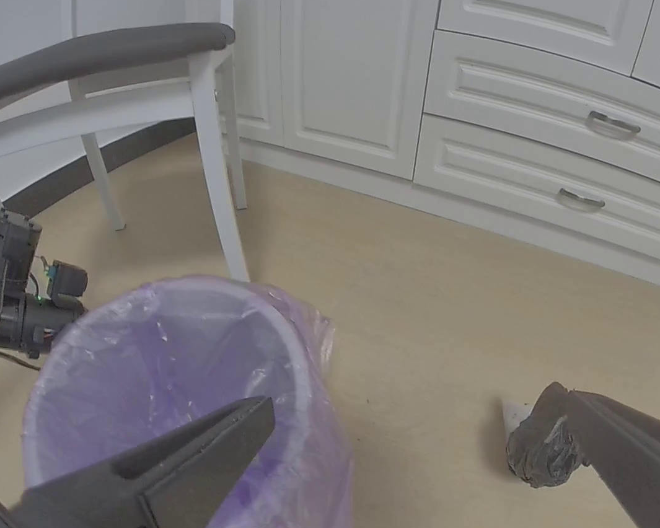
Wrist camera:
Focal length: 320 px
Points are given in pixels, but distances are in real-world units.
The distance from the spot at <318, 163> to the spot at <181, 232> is 41.1 cm.
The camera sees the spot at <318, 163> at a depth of 90.9 cm.
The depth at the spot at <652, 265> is 52.4 cm.
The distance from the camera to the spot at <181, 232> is 77.1 cm.
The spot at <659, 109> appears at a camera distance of 35.0 cm.
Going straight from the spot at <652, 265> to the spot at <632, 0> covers 60.5 cm.
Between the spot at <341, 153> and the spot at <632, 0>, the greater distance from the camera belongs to the spot at <341, 153>.
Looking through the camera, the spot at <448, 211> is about 77.7 cm away.
